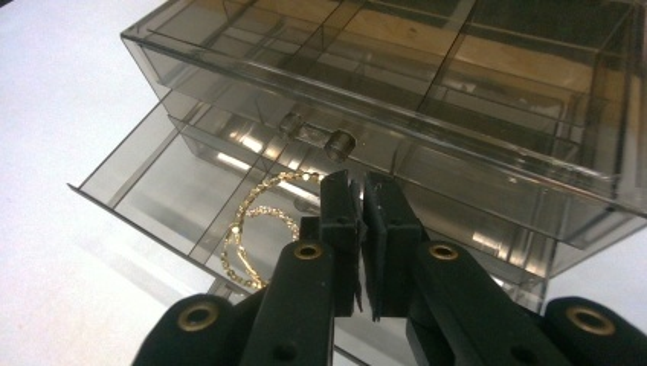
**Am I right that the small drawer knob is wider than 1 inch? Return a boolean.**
false

